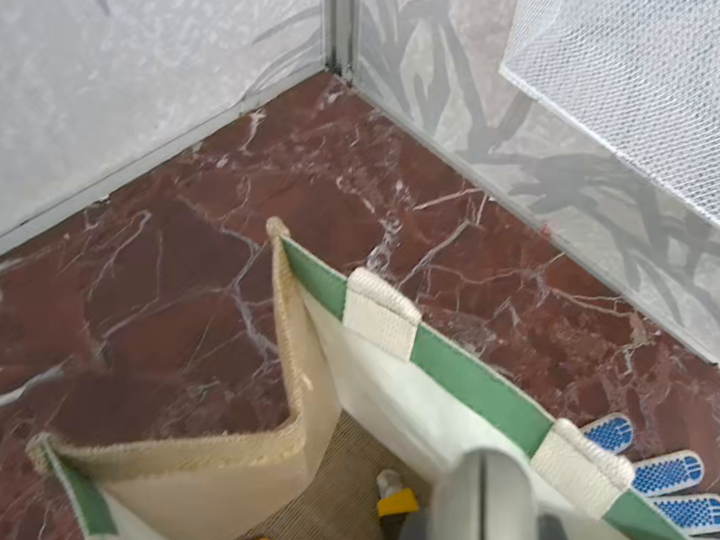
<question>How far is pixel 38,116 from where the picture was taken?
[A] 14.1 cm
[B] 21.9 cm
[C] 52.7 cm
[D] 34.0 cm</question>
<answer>[C] 52.7 cm</answer>
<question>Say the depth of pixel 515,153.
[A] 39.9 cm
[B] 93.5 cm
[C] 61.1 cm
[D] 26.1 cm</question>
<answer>[C] 61.1 cm</answer>
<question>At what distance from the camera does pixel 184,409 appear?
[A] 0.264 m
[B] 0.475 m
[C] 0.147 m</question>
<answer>[B] 0.475 m</answer>
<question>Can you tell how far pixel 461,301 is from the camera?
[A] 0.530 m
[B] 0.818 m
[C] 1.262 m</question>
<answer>[A] 0.530 m</answer>
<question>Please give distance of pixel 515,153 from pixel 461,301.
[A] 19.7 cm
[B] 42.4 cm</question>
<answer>[A] 19.7 cm</answer>
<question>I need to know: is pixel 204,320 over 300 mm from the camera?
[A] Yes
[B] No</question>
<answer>[A] Yes</answer>
